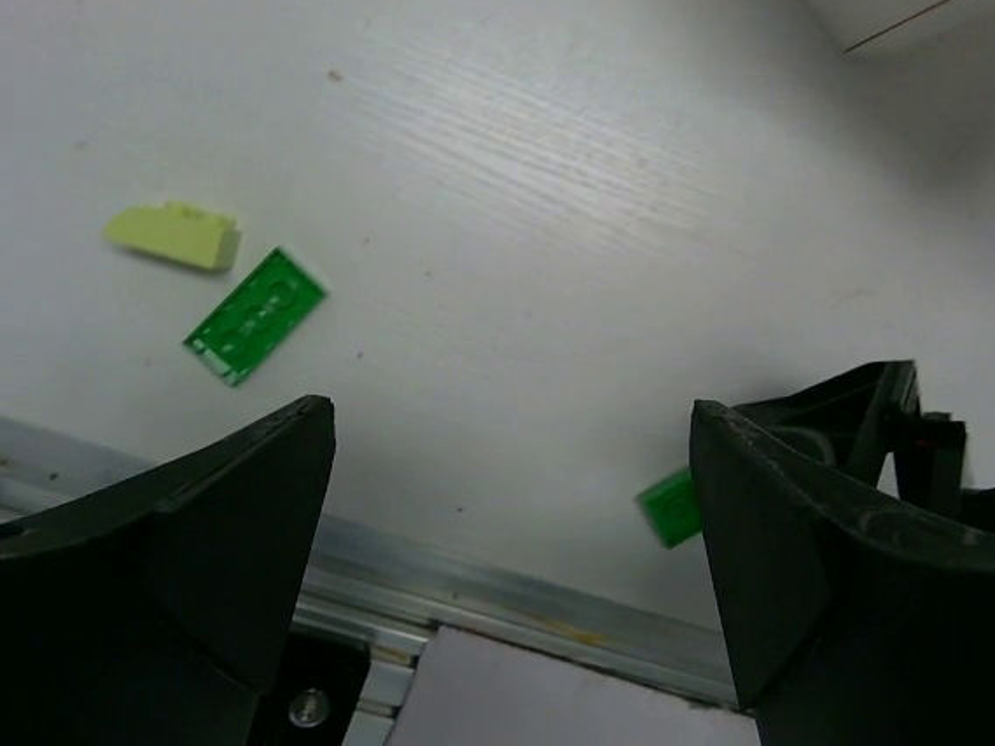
- Name the horizontal side of the green lego at pixel (271, 301), as seen in the picture, where the gripper is.
= right
- Is the pale yellow-green lego at pixel (179, 231) farther than 20 in from the gripper's fingertips by straight-line distance? Yes or no?
= no
